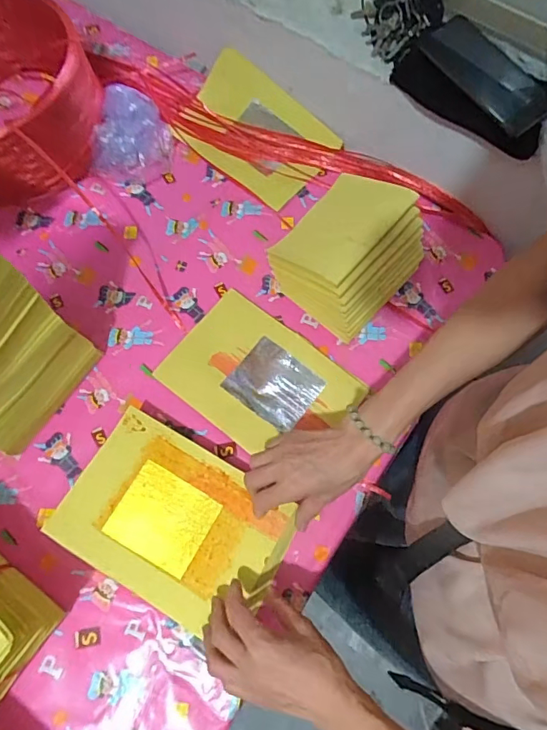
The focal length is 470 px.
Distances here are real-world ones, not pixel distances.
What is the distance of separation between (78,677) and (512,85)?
84.8cm

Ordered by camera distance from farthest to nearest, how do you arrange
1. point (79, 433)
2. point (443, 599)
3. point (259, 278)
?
point (259, 278) → point (79, 433) → point (443, 599)

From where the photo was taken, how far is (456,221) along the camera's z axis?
2.142 feet

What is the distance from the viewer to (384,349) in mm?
617

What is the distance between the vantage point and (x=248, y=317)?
24.48 inches

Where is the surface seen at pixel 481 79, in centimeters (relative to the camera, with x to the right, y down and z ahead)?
(26.3, -36.1, 58.8)

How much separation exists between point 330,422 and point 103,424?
0.930 feet

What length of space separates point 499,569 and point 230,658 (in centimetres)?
25.0

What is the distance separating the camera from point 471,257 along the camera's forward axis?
0.65m

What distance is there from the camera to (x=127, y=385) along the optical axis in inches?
23.44

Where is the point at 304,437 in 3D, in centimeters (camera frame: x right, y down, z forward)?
(3.1, 7.3, 46.9)

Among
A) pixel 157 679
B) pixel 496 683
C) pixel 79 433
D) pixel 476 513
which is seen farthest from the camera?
pixel 79 433

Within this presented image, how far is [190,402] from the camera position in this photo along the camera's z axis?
23.31 inches

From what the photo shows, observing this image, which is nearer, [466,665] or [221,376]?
[466,665]

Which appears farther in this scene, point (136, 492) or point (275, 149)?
point (275, 149)

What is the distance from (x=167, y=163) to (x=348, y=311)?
0.39 metres

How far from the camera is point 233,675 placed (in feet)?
1.32

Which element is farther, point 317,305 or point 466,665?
point 317,305

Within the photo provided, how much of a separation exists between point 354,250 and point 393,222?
0.06 metres

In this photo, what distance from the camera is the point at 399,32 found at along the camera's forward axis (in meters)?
0.59

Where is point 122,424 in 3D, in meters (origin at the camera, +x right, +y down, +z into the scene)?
(-0.176, 0.069, 0.542)

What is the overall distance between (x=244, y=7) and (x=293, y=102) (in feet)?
0.45

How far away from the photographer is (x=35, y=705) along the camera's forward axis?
484mm
